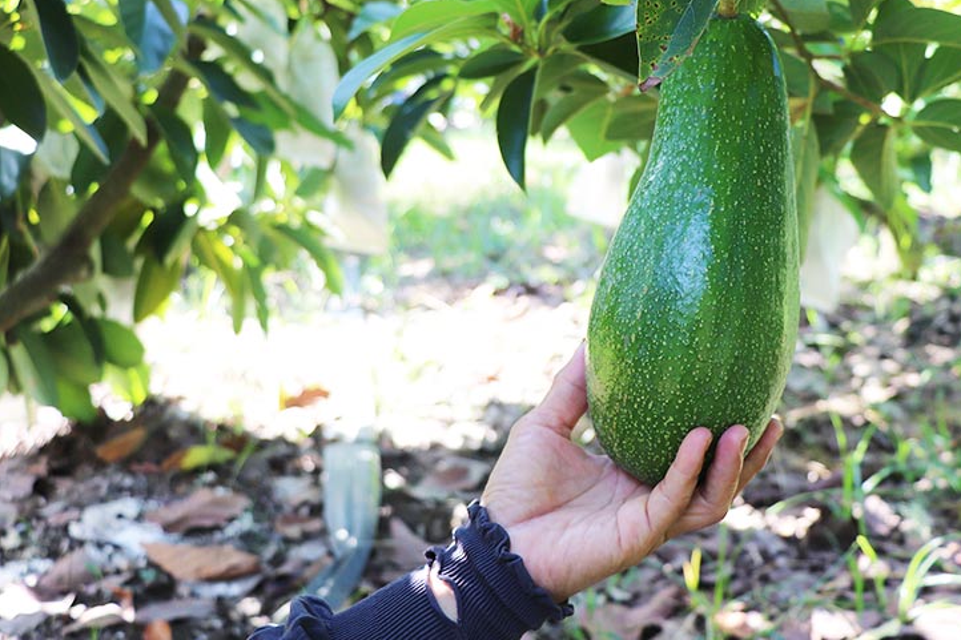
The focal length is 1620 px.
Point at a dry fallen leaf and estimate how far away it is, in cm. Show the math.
Pixel: (201, 562)
Endpoints: (147, 555), (260, 567)
Size in the image = sqrt((260 - 147)^2 + (567 - 555)^2) = 114 px
True size: about 12.1 cm
Distance = focal length * true size / size in the image = 1620 * 12.1 / 114 = 171.9 cm
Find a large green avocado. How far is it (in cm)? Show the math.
Pixel: (699, 260)
Endpoints: (655, 479), (747, 16)
Size in the image = sqrt((747 - 655)^2 + (479 - 16)^2) = 472 px
True size: about 25.9 cm
Distance = focal length * true size / size in the image = 1620 * 25.9 / 472 = 88.9 cm
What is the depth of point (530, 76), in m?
1.097
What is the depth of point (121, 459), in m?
2.017
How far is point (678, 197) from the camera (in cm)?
88.9
